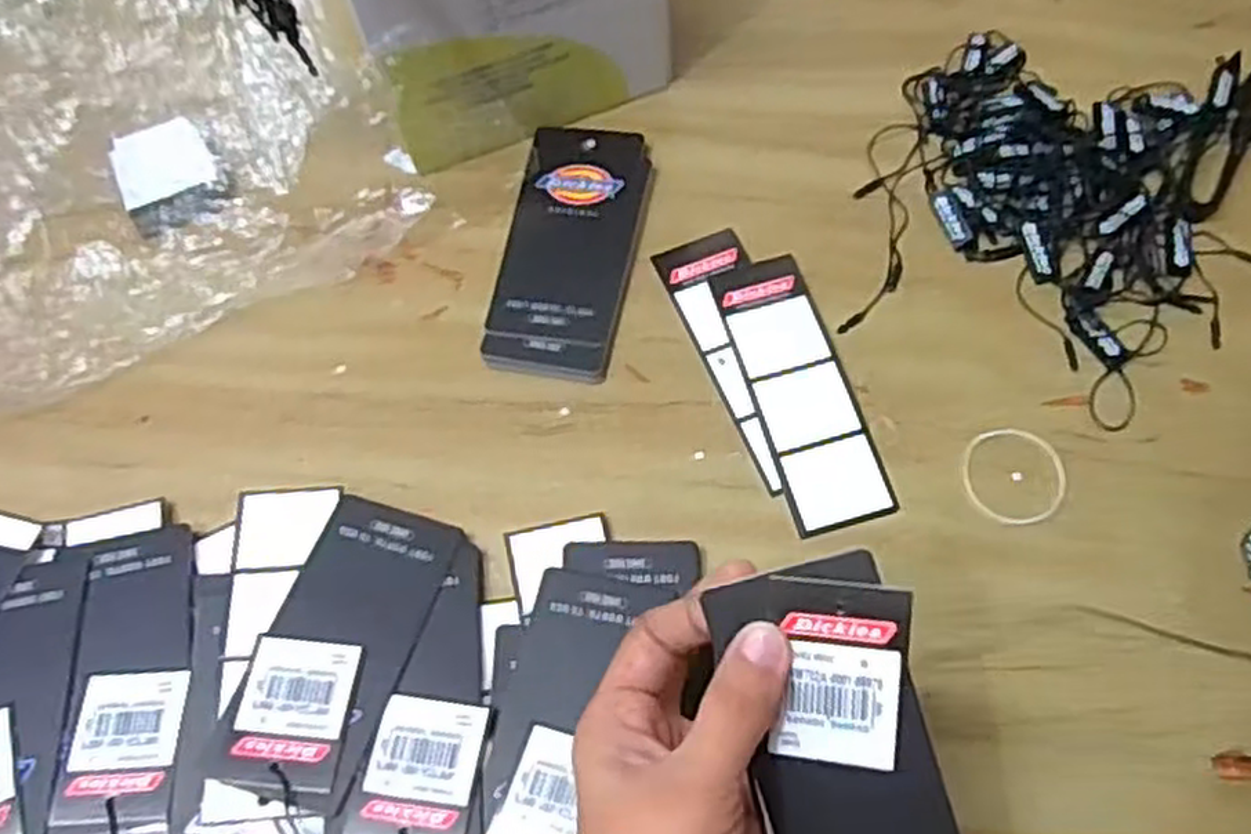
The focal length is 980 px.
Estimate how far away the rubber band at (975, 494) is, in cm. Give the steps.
Edges: (960, 478), (1067, 478)
Actual span ≈ 4.0 cm
Span in pixels = 1067 - 960 = 107 px
Depth = focal length · actual span / span in pixels = 980 · 4.0 / 107 = 36.6 cm
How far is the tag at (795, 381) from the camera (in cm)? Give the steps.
Edges: (753, 263), (852, 528)
Actual span ≈ 11.1 cm
Span in pixels = √((852 - 753)² + (528 - 263)²) = 283 px
Depth = focal length · actual span / span in pixels = 980 · 11.1 / 283 = 38.4 cm
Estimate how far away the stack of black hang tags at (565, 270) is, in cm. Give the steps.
Edges: (600, 129), (538, 375)
Actual span ≈ 10.7 cm
Span in pixels = √((600 - 538)² + (375 - 129)²) = 254 px
Depth = focal length · actual span / span in pixels = 980 · 10.7 / 254 = 41.3 cm
